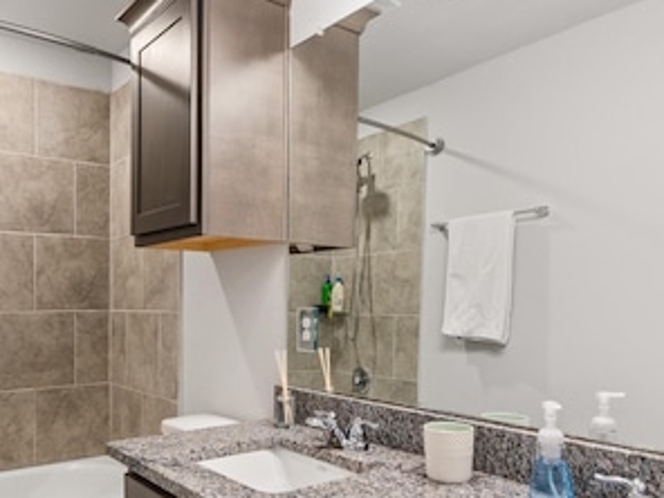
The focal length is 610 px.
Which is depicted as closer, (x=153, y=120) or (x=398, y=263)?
(x=398, y=263)

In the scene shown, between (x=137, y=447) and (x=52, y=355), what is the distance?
1.73 m

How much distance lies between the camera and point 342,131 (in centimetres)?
186

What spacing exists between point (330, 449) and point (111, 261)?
6.88ft

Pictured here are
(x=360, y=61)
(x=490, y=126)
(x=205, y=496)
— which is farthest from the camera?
(x=360, y=61)

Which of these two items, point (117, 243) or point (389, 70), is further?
point (117, 243)

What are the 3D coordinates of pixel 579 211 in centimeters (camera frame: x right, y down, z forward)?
(50, -7, 132)

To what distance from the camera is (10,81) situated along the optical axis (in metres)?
2.99

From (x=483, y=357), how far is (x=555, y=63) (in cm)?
66

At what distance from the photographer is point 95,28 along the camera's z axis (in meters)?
3.00

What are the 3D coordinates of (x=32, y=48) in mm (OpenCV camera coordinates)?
(-1489, -971, 3069)

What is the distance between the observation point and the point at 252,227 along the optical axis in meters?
1.87

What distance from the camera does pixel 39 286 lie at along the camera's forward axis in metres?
3.01

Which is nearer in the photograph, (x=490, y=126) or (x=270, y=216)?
(x=490, y=126)

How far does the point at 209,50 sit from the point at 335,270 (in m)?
0.74

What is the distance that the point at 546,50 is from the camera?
4.61 feet

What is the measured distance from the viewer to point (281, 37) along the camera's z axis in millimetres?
2054

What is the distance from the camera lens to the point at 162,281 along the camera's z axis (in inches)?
110

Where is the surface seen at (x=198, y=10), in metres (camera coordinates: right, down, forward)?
(-0.40, -0.69, 1.89)

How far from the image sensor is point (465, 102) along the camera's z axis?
154cm

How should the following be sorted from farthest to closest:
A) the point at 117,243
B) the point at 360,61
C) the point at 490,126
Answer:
the point at 117,243
the point at 360,61
the point at 490,126

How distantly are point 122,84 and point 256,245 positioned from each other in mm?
1582

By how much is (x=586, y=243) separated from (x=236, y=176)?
1002 millimetres
